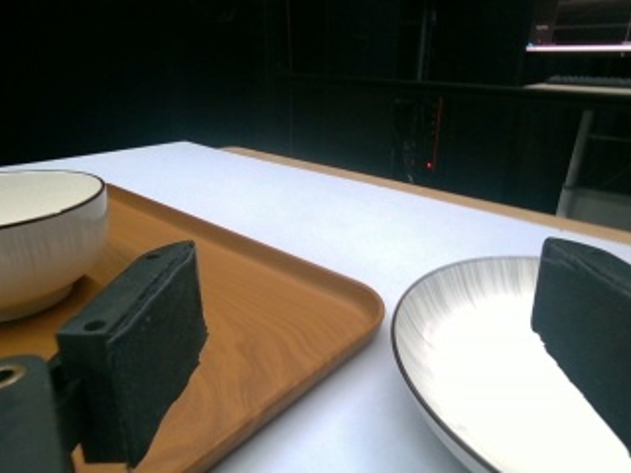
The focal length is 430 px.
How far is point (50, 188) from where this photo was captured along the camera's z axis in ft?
0.98

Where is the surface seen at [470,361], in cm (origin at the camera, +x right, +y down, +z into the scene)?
(7.6, 6.1, 20.7)

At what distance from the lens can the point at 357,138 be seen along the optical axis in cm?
163.3

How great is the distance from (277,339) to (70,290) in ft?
0.46

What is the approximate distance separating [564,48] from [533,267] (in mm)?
1520

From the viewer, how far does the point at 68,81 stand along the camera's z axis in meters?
1.15

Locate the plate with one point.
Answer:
(484, 385)

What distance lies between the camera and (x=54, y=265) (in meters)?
0.23

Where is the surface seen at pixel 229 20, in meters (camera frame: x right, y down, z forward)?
(-0.291, -0.737, 1.465)

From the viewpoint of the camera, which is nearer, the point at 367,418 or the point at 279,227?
the point at 367,418

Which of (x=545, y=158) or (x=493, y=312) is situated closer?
(x=493, y=312)

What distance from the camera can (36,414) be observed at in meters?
0.05

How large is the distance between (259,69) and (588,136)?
1.17m

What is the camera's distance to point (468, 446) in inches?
5.14

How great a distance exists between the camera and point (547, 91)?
1.00 metres

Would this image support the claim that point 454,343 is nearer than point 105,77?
Yes

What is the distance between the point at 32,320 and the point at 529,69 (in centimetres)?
165.5

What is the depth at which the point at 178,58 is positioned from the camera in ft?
4.47
